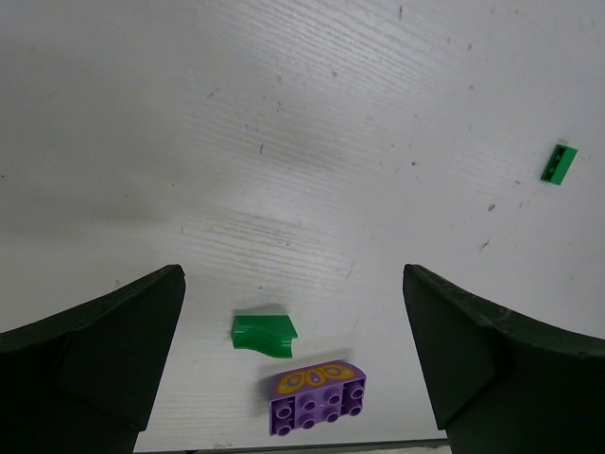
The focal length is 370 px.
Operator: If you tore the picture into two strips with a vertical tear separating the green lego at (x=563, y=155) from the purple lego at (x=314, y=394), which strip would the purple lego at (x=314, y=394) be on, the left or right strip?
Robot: left
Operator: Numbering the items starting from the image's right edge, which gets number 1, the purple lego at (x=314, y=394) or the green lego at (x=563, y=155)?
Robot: the green lego
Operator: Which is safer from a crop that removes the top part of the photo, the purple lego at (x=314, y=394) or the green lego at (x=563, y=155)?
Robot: the purple lego
